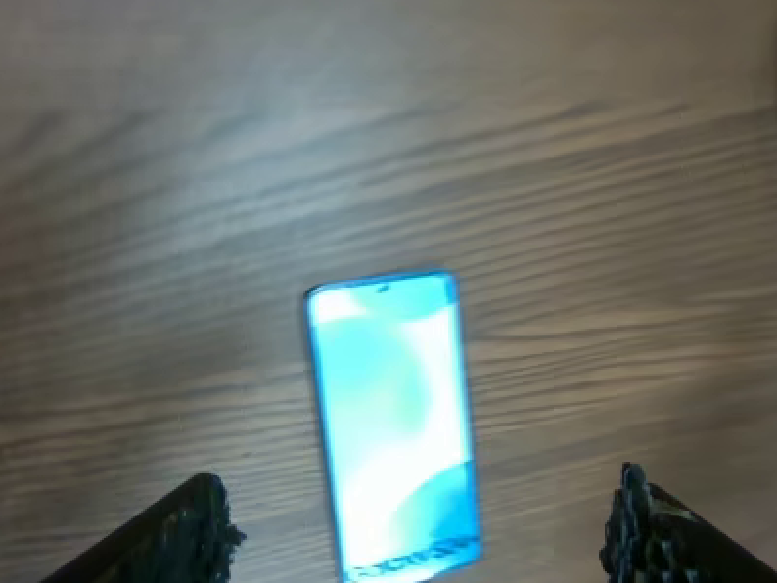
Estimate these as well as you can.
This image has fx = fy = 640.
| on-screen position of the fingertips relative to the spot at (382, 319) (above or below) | below |
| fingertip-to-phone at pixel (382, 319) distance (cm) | 21.4 |
